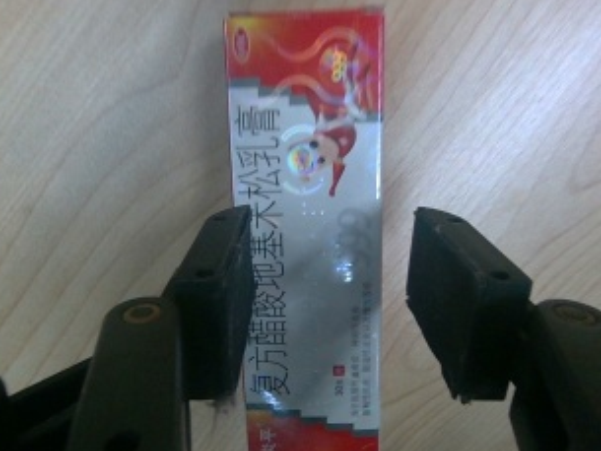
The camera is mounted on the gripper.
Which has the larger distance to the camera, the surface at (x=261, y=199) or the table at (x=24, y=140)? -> The table at (x=24, y=140), it's more distant.
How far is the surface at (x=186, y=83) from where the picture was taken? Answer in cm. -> 12.8 cm.
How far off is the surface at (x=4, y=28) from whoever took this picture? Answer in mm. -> That's 126 mm.
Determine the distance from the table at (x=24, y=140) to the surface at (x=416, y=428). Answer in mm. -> Best guess: 161 mm.
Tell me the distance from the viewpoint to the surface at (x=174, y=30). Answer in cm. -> Its depth is about 12.5 cm.
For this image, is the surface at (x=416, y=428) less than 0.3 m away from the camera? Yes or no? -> yes
